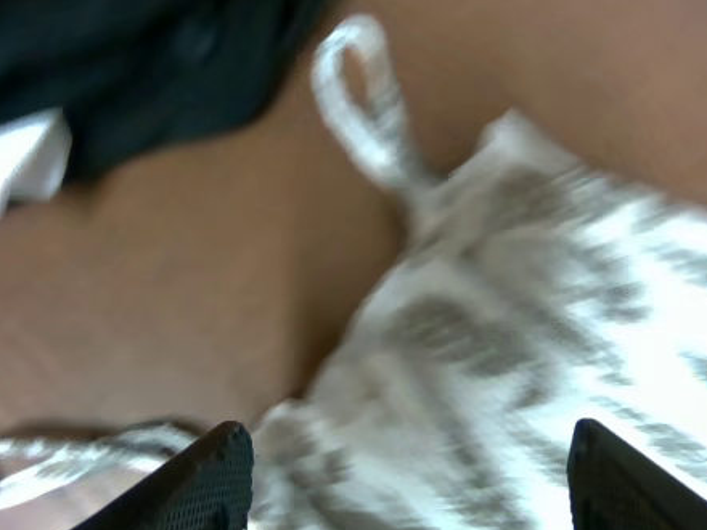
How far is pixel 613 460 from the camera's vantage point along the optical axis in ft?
0.240

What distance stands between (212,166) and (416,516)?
153 mm

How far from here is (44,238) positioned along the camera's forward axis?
19.6 centimetres

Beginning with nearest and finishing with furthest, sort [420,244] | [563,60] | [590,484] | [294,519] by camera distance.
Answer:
[590,484]
[294,519]
[420,244]
[563,60]

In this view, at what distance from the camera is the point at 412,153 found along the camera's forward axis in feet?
0.754

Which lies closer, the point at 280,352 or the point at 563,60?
the point at 280,352

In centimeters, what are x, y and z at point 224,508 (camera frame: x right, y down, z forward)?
(-2.0, 3.8, 8.4)

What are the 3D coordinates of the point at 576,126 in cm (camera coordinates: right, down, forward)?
(11.2, -7.0, 25.2)

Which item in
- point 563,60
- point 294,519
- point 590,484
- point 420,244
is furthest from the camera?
point 563,60

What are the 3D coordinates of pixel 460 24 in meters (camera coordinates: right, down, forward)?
(0.053, -0.119, 0.253)

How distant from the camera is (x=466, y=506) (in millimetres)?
184

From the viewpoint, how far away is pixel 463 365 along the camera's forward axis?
0.198 meters

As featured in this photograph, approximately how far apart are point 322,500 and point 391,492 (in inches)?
0.95

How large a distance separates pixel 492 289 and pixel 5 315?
176mm

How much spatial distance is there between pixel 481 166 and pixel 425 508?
0.142m

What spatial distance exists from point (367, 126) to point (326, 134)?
0.018 m

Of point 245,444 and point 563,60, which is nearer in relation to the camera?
point 245,444

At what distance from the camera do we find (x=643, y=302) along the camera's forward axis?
8.45 inches

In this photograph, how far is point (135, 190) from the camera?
20.6 cm

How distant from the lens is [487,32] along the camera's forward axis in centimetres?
25.5

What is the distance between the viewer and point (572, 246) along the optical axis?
8.58 inches

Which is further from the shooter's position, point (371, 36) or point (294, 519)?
point (371, 36)

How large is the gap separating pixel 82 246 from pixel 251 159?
0.070m
